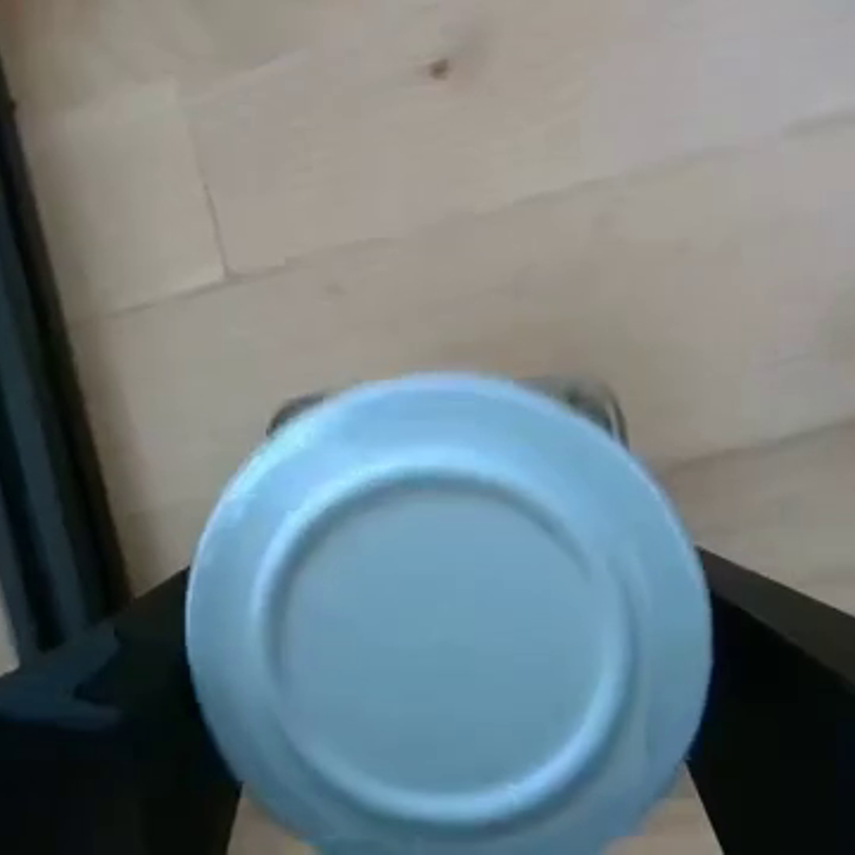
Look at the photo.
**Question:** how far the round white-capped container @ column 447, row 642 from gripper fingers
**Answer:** 45 mm.

